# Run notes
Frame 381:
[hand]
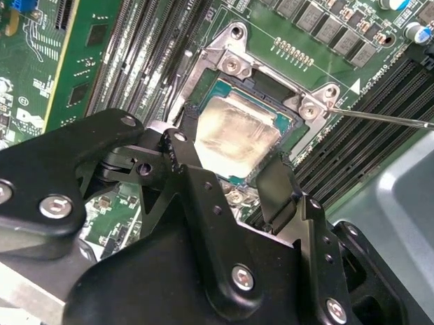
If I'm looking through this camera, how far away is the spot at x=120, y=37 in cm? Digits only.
12.6
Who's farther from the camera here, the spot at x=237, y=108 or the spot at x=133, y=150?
spot at x=237, y=108
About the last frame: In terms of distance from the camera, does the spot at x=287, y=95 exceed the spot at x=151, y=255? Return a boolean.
True
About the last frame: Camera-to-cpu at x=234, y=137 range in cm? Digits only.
15.0
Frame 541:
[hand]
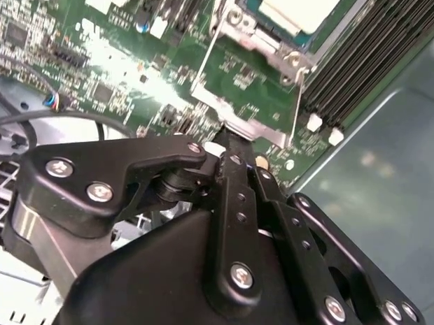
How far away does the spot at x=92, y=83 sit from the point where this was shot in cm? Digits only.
18.3
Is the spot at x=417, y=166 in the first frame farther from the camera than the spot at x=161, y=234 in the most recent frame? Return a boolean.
True
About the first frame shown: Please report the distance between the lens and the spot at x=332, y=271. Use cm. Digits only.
8.1
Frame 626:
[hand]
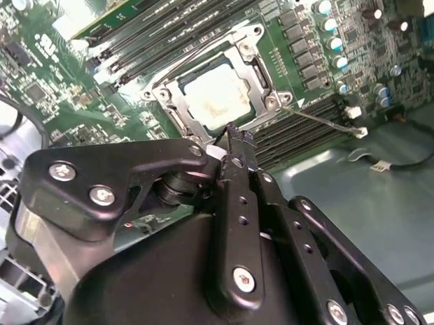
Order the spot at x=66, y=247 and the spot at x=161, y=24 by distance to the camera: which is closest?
spot at x=66, y=247
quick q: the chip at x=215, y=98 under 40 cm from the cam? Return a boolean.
True
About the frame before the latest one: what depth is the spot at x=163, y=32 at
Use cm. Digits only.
15.2
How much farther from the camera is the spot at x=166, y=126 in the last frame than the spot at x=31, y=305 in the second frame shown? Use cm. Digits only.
5.3
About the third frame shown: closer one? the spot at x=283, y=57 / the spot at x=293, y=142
spot at x=283, y=57
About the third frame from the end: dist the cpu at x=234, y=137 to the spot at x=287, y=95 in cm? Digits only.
3.5
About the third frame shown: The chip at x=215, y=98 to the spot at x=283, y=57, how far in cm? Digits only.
5.8
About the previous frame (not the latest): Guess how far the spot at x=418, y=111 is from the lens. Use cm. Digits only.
16.3
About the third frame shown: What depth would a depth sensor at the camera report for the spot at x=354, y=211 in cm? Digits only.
19.2
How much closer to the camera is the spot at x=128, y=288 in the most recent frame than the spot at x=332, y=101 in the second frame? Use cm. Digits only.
13.5
